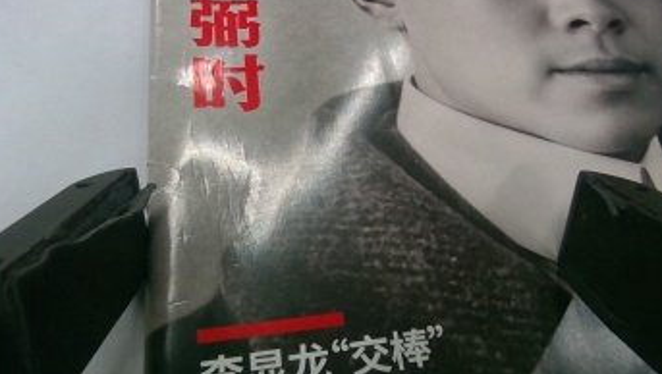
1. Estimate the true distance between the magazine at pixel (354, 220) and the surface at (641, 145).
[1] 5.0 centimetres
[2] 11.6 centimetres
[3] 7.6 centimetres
[3]
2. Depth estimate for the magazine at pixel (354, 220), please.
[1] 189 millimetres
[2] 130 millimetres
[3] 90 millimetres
[3]
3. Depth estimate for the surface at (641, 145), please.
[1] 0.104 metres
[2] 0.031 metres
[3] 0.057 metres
[1]
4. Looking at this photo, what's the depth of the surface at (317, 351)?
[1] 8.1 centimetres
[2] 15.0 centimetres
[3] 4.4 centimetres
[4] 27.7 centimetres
[1]
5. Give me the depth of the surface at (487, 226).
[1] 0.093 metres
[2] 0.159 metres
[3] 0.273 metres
[1]
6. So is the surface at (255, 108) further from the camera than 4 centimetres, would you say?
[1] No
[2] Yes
[2]
